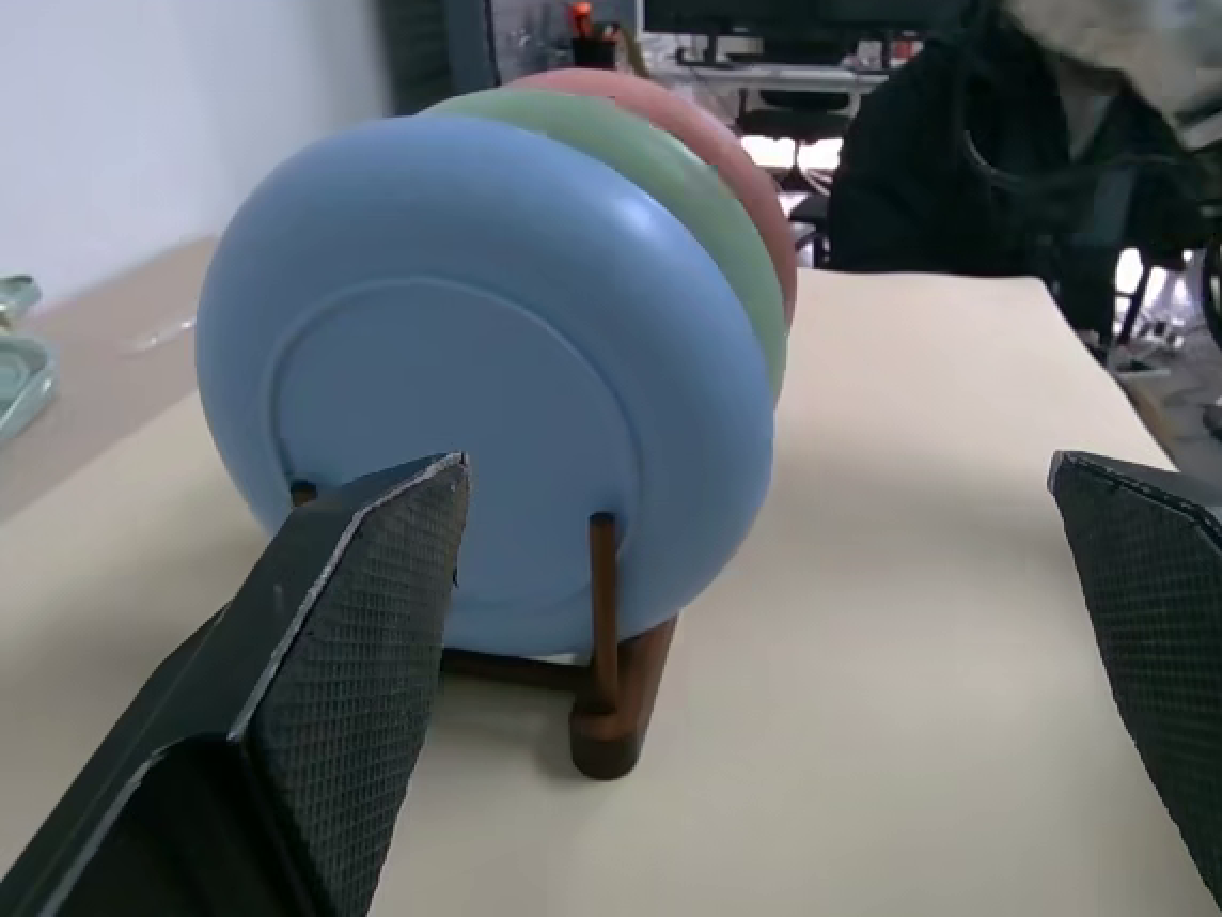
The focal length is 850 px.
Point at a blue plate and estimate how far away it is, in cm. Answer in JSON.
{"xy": [481, 351], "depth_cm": 22.6}
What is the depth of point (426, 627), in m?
0.088
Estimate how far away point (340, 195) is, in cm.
21.7
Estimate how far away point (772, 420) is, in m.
0.252
